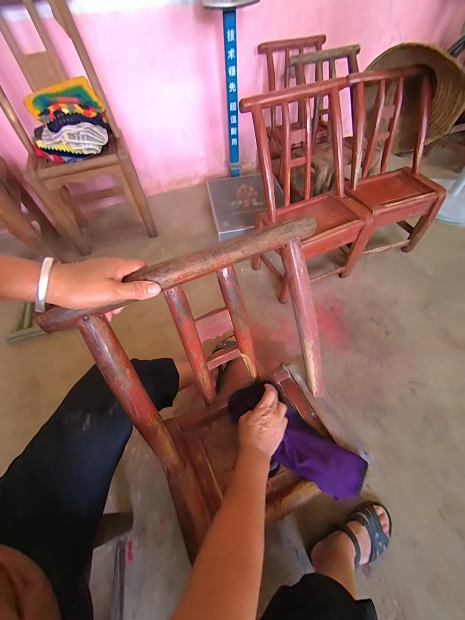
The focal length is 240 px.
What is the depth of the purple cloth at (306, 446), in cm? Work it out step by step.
Opposite edges: (235, 392), (358, 495)
Physical span ≈ 33.6 cm
Span in pixels = √((358 - 235)² + (495 - 392)²) = 160 px
Depth = focal length × physical span / span in pixels = 240 × 33.6 / 160 = 50.4 cm
